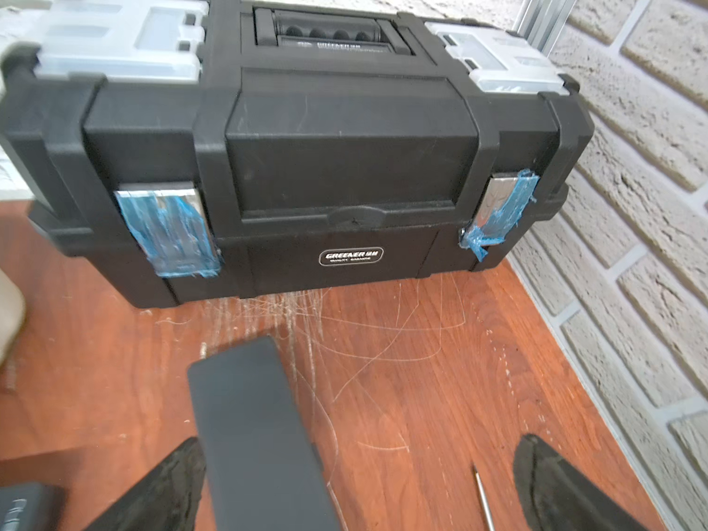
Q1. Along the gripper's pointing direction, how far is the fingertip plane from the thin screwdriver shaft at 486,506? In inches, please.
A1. 3.2 inches or so.

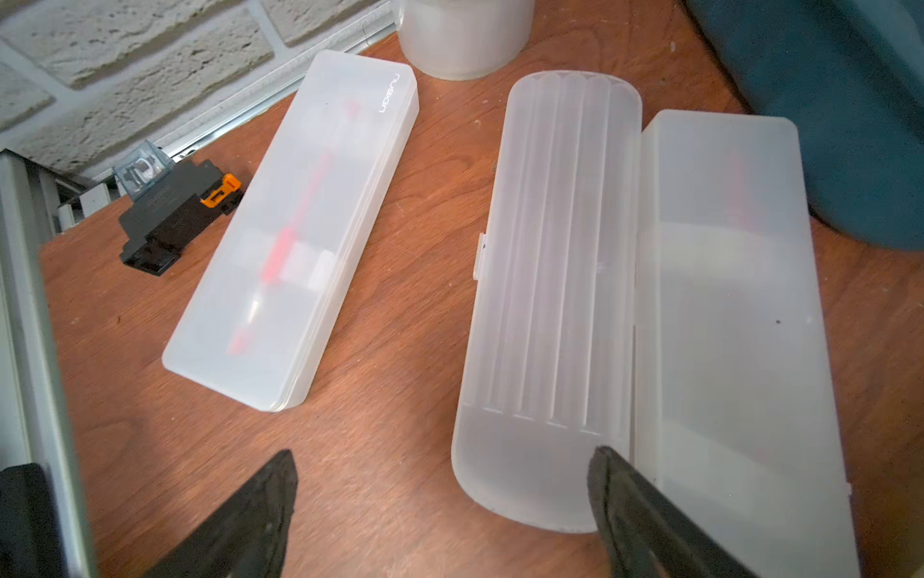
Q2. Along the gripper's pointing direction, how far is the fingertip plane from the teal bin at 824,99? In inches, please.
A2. 4.8 inches or so.

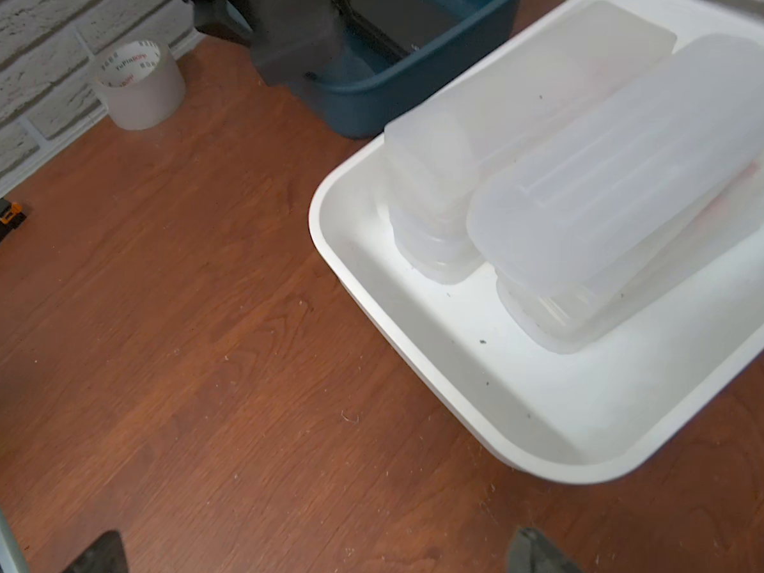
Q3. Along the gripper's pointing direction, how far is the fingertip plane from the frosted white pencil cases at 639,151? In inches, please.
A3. 8.3 inches or so.

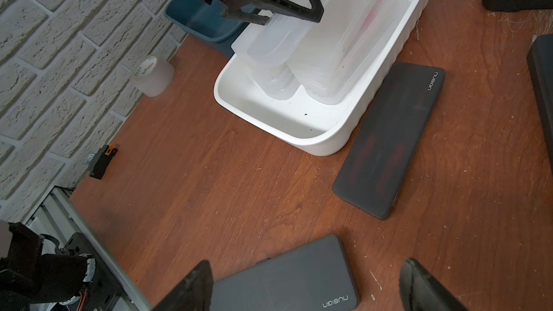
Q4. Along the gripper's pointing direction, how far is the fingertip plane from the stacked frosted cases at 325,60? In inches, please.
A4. 9.9 inches or so.

